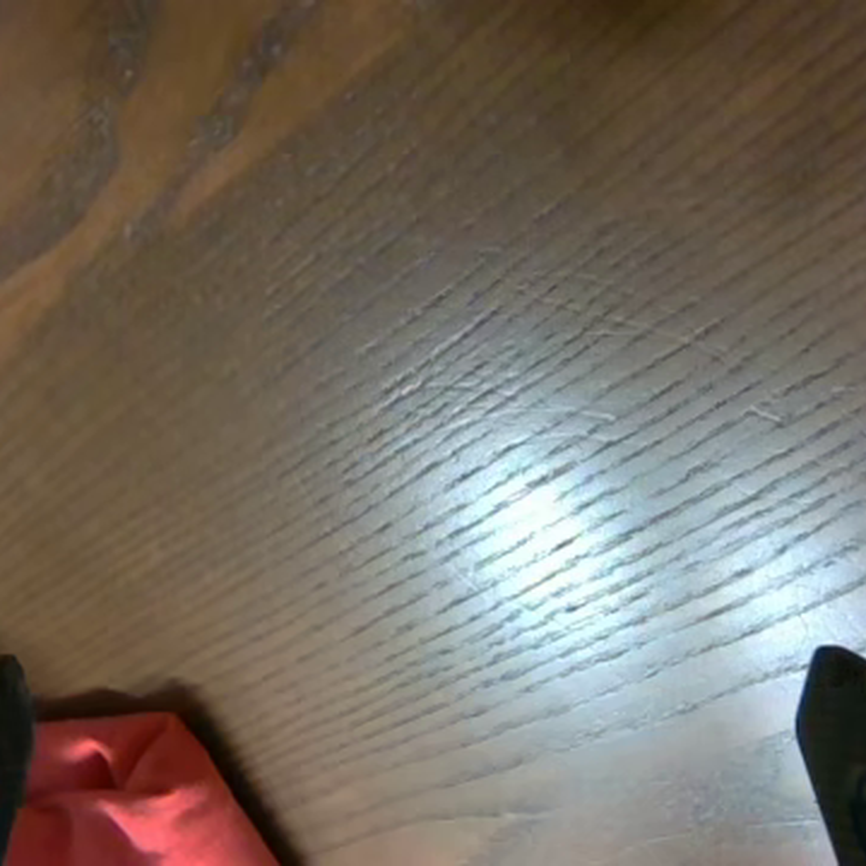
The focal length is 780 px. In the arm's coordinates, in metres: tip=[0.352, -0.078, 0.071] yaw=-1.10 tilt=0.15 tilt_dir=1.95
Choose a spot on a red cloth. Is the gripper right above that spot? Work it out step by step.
Red cloth: pixel (131, 802)
Going straight down, the gripper lands at: (469, 440)
Error right in the picture ≈ -0.089 m
Error up in the picture ≈ -0.114 m
Picture right, in the arm's axes = (cos(yaw), sin(yaw)) = (cos(-1.10), sin(-1.10)) = (0.454, -0.891)
Picture up, in the arm's axes = (-sin(yaw), cos(yaw)) = (0.891, 0.454)
Move = error right × picture right + error up × picture up = -0.089 × (0.454, -0.891) + (-0.114) × (0.891, 0.454) = (-0.142, 0.028) m
Goal = tip + move = (0.352, -0.078) + (-0.142, 0.028) = (0.210, -0.050) m
Distance to move = √((-0.142)² + 0.028²) = 0.145 m
Lined up (within 0.02 m)? 0.145 ≥ 0.02, so no
